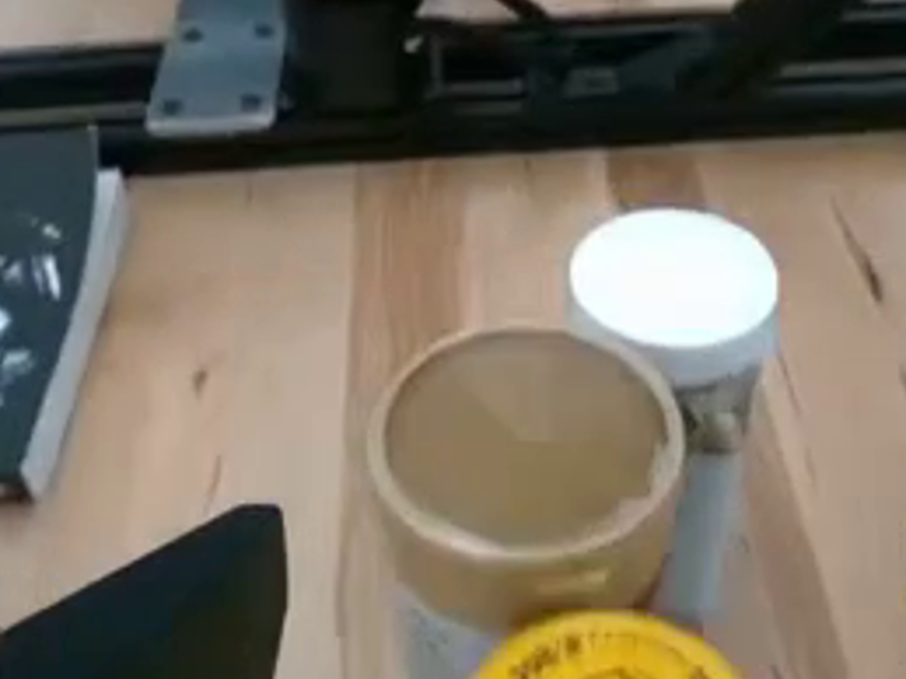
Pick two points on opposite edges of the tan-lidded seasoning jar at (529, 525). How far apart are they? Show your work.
Actual size ≈ 5.1 cm
Edge pixels: (391, 552), (676, 497)
Apparent size = sqrt((676 - 391)^2 + (552 - 497)^2) = 290 px
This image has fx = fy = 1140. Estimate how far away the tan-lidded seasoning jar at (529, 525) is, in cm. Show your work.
Depth = focal length * actual size / apparent size = 1140 * 5.1 / 290 = 20.0 cm
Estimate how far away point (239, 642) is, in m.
0.090
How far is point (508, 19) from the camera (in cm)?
48.0
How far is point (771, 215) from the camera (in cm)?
42.7
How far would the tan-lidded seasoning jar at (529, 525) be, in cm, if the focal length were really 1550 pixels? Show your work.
Depth = focal length * actual size / apparent size = 1550 * 5.1 / 290 = 27.3 cm
